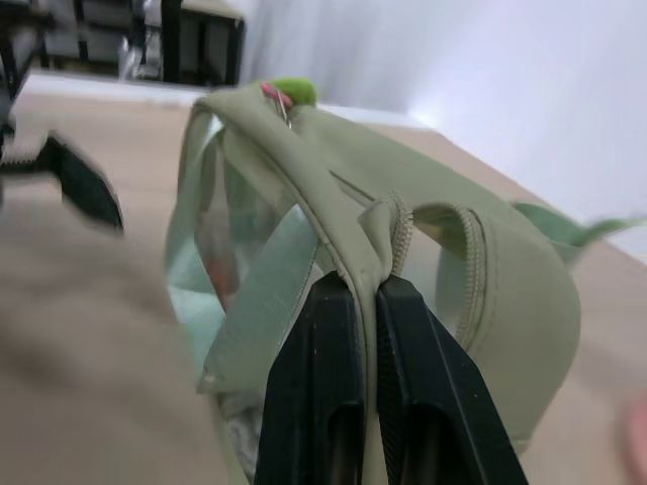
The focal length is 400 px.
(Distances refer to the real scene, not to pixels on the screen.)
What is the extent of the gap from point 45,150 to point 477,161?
72.8 cm

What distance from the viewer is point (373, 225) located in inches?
3.69

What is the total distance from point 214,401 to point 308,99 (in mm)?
189

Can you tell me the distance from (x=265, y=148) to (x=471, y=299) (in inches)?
3.07

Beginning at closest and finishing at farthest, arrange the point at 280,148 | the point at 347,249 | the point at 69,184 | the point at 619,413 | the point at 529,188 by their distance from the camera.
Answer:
the point at 347,249 < the point at 280,148 < the point at 69,184 < the point at 619,413 < the point at 529,188

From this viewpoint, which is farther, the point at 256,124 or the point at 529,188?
the point at 529,188

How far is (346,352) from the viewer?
0.064 meters

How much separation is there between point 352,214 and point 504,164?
714mm

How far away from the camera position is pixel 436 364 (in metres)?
0.065

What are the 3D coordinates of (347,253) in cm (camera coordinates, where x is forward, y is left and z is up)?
(8.7, -0.6, -0.2)

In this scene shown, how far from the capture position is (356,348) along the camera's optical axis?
0.065 m

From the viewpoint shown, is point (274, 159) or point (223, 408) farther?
point (223, 408)

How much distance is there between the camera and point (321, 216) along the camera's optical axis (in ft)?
0.320

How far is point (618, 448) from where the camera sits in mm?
265

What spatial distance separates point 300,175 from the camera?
0.110 meters

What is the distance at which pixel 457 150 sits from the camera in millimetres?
798

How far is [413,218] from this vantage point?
10.7 centimetres

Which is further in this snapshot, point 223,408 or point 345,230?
point 223,408

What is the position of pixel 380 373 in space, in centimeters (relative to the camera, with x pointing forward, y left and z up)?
(7.2, -1.1, -2.4)

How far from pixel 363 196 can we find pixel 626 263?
558mm

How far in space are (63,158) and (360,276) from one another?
0.628 feet

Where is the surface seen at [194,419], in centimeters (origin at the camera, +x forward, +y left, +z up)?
(22.2, 6.9, -10.0)

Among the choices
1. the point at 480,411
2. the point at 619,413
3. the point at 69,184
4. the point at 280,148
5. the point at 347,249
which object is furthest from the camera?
the point at 619,413
